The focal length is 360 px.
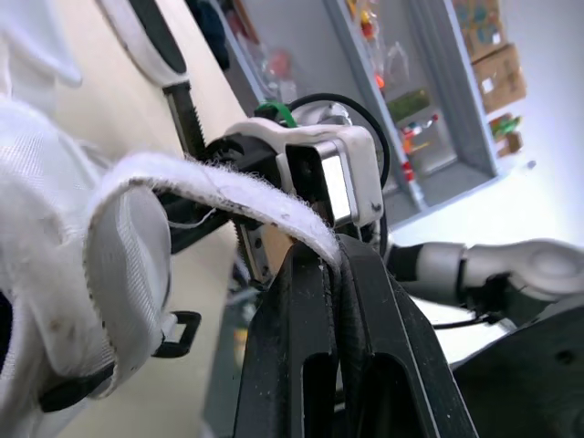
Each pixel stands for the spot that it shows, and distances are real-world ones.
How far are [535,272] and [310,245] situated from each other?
277 millimetres

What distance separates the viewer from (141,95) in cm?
33.0

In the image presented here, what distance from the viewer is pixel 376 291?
6.7cm

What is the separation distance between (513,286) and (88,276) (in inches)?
12.16

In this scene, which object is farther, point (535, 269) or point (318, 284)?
point (535, 269)

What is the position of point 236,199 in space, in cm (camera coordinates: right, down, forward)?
(-1.0, -0.4, 6.7)

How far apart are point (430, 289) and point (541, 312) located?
0.289ft

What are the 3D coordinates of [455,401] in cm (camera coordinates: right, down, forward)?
(2.6, 2.9, 5.6)

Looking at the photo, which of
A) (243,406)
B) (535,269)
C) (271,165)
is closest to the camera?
(243,406)

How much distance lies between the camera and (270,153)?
177 mm

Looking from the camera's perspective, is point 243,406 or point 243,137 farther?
point 243,137

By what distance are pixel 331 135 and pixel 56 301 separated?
0.386 feet

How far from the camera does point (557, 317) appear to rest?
23.8 centimetres

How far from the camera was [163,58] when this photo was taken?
35.0 centimetres

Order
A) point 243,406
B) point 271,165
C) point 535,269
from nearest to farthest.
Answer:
point 243,406, point 271,165, point 535,269

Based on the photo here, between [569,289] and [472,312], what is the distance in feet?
0.254

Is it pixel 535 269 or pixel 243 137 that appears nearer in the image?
pixel 243 137

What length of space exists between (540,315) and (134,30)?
41.2 centimetres

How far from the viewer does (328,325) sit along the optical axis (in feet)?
0.202

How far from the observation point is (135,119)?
29.5 centimetres

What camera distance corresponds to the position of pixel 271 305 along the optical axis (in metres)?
0.067

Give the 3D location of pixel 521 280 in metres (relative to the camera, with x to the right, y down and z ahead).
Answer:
(0.180, 0.048, 0.280)

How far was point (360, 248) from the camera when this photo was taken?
0.252 feet
